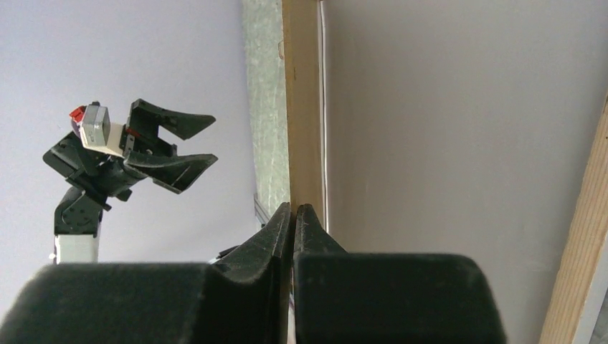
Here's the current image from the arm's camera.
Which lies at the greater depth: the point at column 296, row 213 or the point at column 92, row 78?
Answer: the point at column 92, row 78
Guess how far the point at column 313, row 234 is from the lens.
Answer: 10.0 centimetres
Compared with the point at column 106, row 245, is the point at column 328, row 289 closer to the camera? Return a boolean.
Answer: true
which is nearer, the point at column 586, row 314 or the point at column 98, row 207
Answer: the point at column 586, row 314
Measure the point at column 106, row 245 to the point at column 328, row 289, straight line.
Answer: 100.1 centimetres
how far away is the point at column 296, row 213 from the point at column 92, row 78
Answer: 80.7 centimetres
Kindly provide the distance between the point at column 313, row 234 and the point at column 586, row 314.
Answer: 19.2 centimetres
